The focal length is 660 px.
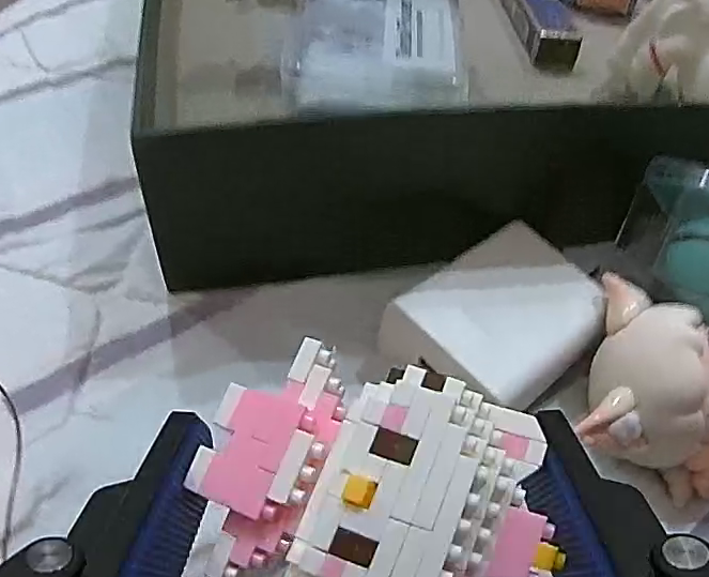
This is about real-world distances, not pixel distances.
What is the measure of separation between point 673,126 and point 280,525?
0.139 metres

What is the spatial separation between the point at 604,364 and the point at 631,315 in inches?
0.58

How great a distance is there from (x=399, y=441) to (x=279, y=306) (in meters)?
0.083

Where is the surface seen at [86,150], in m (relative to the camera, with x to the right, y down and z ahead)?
(-0.090, -0.045, 0.204)

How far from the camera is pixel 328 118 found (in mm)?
137

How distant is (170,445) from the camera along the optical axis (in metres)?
0.101

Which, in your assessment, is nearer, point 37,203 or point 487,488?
point 487,488

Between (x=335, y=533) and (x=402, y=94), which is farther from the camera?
(x=402, y=94)

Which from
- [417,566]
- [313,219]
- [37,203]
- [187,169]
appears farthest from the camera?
[37,203]

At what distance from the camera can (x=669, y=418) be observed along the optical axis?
5.23 inches

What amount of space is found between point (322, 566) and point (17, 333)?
114 millimetres

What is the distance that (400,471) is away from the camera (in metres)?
0.093

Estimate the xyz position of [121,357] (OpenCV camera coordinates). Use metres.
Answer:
(-0.059, 0.018, 0.159)

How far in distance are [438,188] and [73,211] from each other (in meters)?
0.110

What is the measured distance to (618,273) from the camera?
0.545ft

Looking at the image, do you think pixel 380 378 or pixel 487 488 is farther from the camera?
pixel 380 378

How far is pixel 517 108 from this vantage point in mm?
144

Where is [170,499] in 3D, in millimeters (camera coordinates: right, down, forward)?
(-27, 31, 91)

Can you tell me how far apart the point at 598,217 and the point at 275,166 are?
9.7 cm

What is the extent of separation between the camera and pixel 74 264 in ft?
0.574

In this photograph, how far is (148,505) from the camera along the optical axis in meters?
0.086

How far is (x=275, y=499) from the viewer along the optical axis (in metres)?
0.096

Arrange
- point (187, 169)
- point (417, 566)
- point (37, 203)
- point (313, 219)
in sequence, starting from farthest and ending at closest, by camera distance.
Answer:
point (37, 203) > point (313, 219) > point (187, 169) > point (417, 566)
